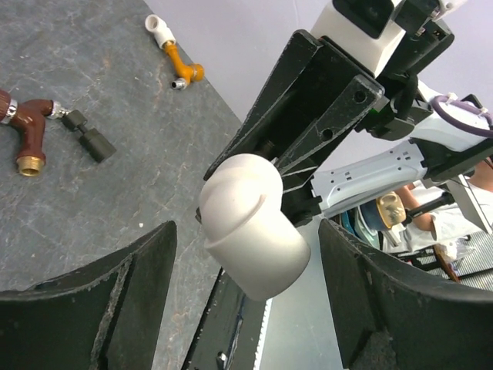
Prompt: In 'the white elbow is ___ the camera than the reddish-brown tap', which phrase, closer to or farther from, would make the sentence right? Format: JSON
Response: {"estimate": "closer to"}

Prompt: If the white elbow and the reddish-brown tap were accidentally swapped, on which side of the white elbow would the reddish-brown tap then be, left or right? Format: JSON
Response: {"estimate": "right"}

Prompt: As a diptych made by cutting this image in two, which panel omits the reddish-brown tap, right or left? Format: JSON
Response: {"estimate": "right"}

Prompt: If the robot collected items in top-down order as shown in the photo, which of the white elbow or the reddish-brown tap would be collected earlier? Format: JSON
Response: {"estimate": "the reddish-brown tap"}

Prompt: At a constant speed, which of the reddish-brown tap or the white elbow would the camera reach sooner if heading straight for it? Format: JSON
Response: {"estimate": "the white elbow"}

